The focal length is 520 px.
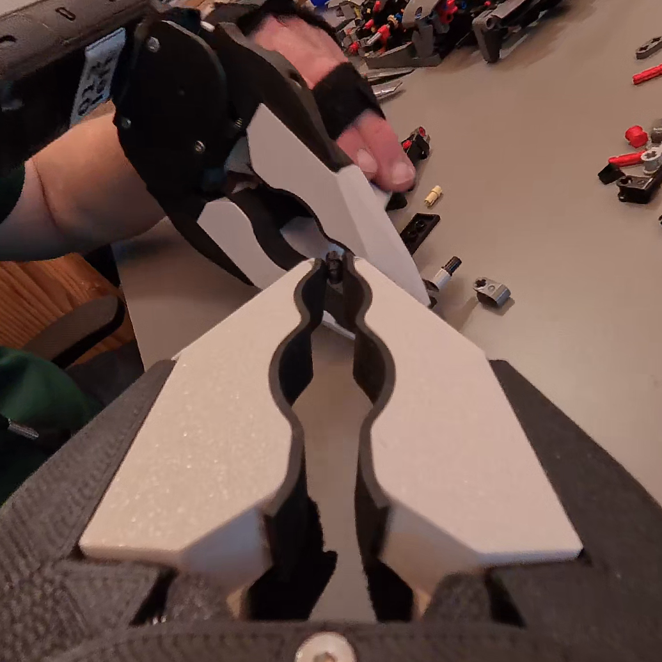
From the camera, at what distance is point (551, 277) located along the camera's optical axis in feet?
0.703

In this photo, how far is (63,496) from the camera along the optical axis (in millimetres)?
71

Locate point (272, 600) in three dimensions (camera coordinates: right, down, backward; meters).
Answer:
(-0.019, 0.091, -0.179)

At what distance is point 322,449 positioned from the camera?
21.9 centimetres

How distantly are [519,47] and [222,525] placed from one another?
1.306 ft

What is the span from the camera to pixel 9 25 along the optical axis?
16.0 centimetres

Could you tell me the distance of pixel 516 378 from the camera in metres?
0.091

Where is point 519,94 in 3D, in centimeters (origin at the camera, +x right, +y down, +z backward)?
(11.9, -15.0, -31.7)

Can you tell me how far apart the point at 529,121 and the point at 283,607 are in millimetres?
278

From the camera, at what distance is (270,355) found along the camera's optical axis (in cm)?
9.5

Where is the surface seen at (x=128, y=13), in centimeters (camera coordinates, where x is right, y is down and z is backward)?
(-8.0, -12.6, -19.8)

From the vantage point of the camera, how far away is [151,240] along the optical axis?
0.480 m

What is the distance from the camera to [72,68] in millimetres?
176

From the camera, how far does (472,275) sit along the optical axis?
23.8 centimetres
